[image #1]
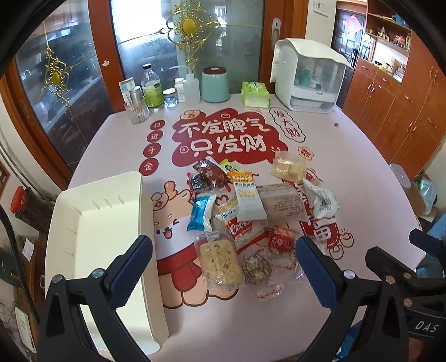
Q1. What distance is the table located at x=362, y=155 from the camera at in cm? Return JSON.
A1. {"answer_cm": 44.1}

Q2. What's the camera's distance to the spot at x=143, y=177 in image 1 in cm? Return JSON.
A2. {"answer_cm": 38.9}

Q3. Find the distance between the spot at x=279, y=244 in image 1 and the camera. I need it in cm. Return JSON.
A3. {"answer_cm": 26.6}

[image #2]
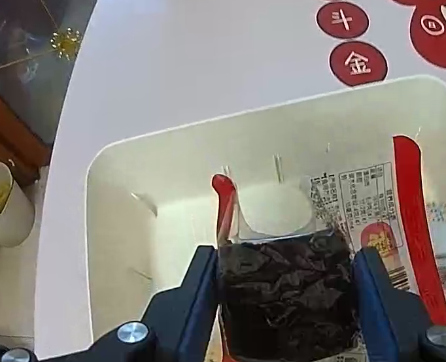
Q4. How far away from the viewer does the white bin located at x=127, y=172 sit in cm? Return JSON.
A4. {"answer_cm": 26.9}

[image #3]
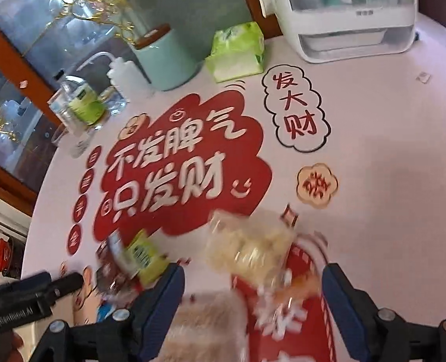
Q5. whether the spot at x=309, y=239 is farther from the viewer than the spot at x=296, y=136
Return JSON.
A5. {"answer": false}

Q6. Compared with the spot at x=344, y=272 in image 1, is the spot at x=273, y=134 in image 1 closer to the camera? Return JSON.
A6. {"answer": false}

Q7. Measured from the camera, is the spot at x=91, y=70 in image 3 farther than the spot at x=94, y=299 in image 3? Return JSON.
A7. {"answer": true}

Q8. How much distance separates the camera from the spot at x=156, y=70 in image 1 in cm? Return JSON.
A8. {"answer_cm": 53.3}

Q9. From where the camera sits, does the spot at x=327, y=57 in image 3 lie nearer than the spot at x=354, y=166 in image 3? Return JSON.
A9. {"answer": false}

